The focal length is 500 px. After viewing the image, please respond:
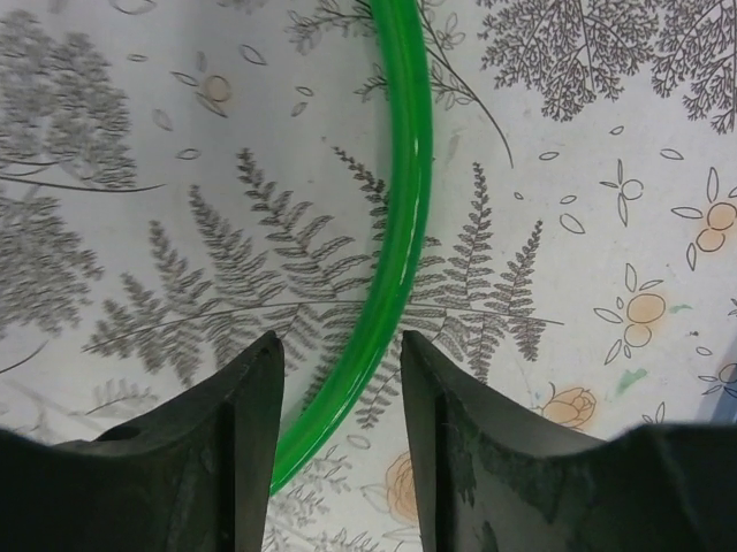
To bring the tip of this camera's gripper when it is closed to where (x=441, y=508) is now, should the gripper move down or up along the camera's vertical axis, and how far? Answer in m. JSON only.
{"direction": "down", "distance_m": 0.021}

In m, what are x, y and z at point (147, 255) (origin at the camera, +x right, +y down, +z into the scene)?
(-0.072, -0.007, 0.159)

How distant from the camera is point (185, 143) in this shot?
0.150 meters

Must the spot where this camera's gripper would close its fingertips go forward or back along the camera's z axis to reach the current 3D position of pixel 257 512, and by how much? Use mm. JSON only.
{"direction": "back", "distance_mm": 47}

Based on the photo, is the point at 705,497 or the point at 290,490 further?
the point at 290,490

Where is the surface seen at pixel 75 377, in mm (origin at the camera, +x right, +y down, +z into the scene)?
(-104, 36, 171)

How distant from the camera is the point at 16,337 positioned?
0.543 feet

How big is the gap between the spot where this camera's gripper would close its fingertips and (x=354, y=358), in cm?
2.0

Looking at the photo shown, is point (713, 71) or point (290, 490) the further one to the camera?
point (290, 490)

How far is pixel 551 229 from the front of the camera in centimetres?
16.3

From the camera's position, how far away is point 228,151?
0.151 m

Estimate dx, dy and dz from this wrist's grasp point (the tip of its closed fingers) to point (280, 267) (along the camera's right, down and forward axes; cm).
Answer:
(-2.1, -2.3, 1.4)

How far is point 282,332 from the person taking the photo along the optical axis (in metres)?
0.169

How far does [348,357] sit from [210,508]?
0.101 meters

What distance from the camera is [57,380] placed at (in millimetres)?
171

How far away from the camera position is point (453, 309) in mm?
170

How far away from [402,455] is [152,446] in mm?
135

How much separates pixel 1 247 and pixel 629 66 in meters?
0.204

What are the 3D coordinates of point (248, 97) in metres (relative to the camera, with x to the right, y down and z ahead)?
(-0.036, -0.053, 0.147)

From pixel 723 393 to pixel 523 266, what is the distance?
9.1cm

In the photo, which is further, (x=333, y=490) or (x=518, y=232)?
(x=333, y=490)

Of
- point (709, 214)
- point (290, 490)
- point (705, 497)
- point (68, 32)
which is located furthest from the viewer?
point (290, 490)

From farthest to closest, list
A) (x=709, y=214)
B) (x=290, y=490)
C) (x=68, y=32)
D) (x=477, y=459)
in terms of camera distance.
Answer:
(x=290, y=490) → (x=709, y=214) → (x=68, y=32) → (x=477, y=459)

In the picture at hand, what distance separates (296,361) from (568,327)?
0.094 metres

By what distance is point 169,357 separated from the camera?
170 mm

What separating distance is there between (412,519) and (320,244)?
0.380 ft

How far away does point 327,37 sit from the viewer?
143 millimetres
